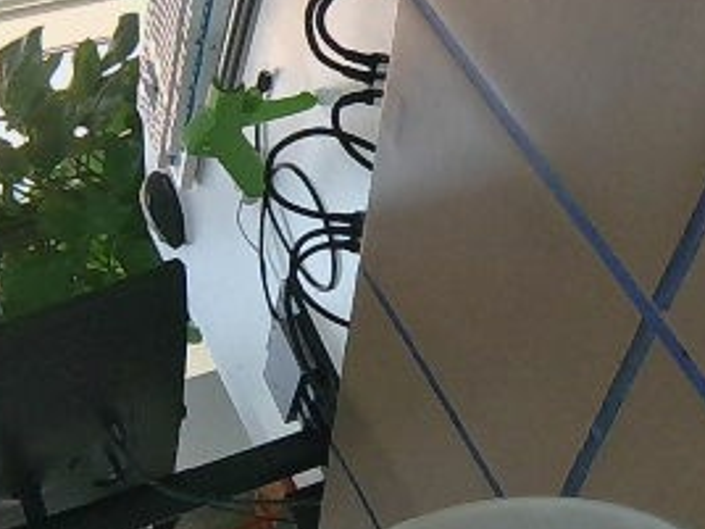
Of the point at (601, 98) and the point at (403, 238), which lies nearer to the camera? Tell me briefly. The nearer one is the point at (601, 98).
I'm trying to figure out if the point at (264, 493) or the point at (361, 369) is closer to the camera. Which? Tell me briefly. The point at (361, 369) is closer to the camera.
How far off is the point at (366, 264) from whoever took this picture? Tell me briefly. Its depth is about 82.3cm.
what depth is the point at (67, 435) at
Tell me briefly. 114.4cm.
